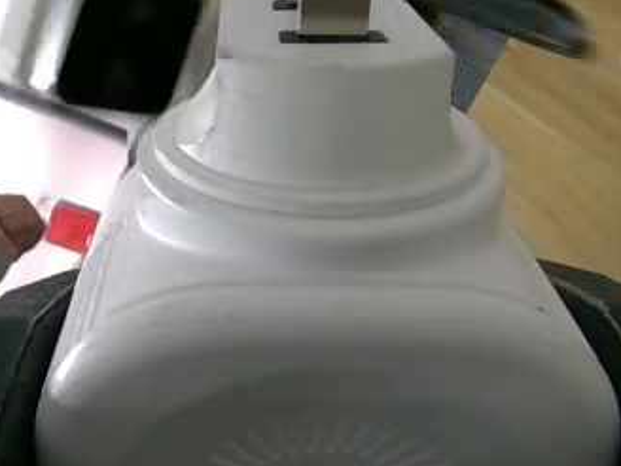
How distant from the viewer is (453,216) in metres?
0.069

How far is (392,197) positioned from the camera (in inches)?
2.65

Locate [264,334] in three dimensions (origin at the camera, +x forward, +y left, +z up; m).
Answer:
(0.062, 0.004, -0.008)

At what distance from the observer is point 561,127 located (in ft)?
1.805

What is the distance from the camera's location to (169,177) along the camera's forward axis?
73 millimetres

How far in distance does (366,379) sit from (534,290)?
18 mm

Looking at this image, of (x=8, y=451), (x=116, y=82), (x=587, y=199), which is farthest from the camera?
(x=587, y=199)

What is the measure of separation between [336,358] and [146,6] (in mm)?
154

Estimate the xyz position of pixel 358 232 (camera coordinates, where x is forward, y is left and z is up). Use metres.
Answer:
(0.066, -0.004, 0.000)

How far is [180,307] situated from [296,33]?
3.0 cm

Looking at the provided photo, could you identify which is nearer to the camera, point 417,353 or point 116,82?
point 417,353

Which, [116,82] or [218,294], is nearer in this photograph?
[218,294]

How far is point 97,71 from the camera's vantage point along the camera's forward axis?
187 mm

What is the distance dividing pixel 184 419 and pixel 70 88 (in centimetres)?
14.1

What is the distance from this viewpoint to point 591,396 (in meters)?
0.068

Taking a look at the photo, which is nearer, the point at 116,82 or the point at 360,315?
the point at 360,315

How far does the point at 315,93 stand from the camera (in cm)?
6.5

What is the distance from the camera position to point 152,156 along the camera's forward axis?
0.251 ft

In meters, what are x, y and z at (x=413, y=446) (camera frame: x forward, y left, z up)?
(0.069, -0.009, -0.019)

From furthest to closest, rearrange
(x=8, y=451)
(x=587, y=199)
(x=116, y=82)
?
(x=587, y=199) → (x=116, y=82) → (x=8, y=451)

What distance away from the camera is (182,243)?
2.75 inches
